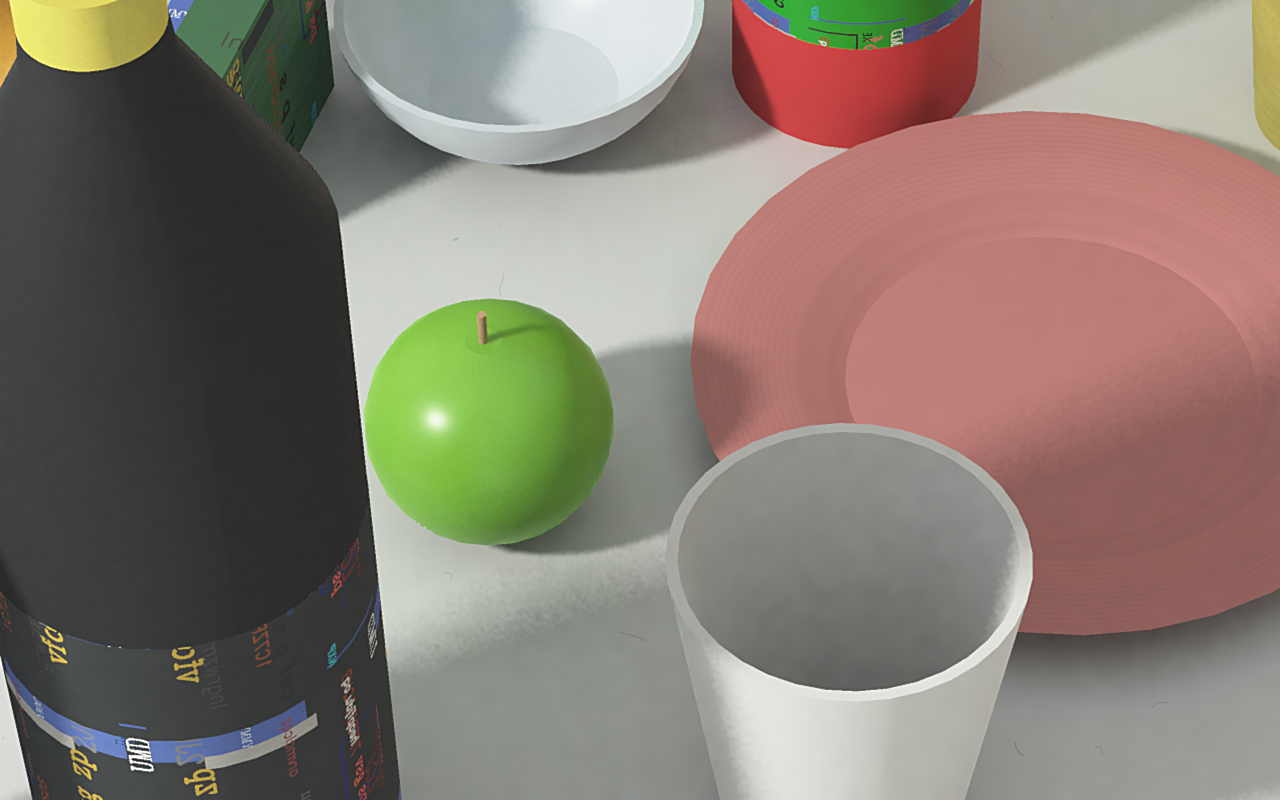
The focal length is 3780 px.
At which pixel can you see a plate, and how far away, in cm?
[1034, 343], 107.9 cm

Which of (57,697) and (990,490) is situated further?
(990,490)

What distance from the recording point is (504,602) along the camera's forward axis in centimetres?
102.2

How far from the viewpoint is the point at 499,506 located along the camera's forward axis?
1.00 m

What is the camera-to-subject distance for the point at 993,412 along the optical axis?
1061mm

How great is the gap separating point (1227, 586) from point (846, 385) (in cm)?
12.9

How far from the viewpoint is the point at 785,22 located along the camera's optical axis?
1.11m

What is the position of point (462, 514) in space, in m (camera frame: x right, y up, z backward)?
(-0.047, -0.030, -1.003)

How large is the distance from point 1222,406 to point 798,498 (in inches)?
6.71

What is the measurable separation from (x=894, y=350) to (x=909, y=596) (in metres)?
0.13

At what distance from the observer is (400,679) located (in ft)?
3.29

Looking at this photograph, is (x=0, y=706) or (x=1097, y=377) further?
(x=1097, y=377)

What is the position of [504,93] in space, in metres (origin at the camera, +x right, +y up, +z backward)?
(-0.041, 0.094, -1.156)

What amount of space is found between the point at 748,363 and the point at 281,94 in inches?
6.56

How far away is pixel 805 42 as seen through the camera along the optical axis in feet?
3.66

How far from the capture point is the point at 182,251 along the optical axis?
749 mm

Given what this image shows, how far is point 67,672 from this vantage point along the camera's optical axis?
0.83 m

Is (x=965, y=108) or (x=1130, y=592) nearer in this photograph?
(x=1130, y=592)
